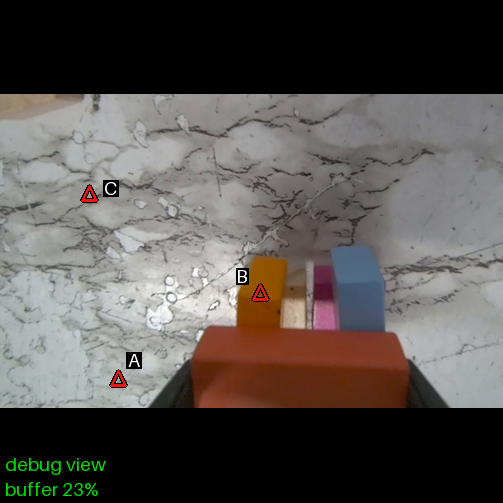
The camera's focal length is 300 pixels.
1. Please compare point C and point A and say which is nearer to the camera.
Point C.
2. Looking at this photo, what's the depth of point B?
10.0 centimeters.
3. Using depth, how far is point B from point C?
9.3 centimeters.
